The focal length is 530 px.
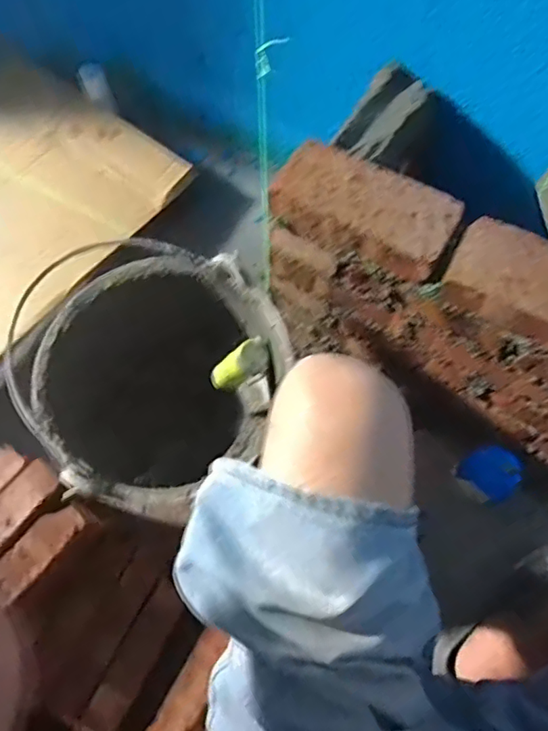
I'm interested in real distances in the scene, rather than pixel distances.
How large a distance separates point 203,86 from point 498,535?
2.984ft

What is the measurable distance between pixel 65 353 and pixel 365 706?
618 mm

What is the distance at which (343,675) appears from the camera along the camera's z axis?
33.6 cm

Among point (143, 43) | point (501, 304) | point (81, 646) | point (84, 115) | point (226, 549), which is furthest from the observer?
point (84, 115)

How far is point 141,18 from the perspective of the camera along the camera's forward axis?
91.4 centimetres

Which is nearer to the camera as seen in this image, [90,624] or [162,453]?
[90,624]

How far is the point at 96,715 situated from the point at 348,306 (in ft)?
1.978

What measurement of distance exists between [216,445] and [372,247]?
0.406 metres

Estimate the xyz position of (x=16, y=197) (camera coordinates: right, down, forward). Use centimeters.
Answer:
(-46.1, -30.1, 96.4)

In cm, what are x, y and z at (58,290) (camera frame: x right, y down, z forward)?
(-33.9, -11.8, 84.3)

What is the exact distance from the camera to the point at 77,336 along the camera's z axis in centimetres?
78.3

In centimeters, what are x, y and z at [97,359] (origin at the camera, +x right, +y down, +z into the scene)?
(-26.4, -0.9, 79.7)

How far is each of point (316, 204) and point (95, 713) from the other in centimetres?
65.6

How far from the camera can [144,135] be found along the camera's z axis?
3.351 feet

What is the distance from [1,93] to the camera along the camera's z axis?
42.49 inches

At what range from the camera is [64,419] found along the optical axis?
2.619 feet

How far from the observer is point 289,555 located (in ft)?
1.185

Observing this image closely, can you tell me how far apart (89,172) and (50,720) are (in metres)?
0.861

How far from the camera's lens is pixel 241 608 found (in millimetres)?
349

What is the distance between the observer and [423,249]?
1.949ft

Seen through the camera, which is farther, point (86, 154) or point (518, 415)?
point (86, 154)

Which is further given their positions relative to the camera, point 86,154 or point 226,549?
point 86,154

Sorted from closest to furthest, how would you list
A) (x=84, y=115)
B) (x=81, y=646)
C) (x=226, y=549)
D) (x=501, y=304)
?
(x=226, y=549) → (x=501, y=304) → (x=81, y=646) → (x=84, y=115)
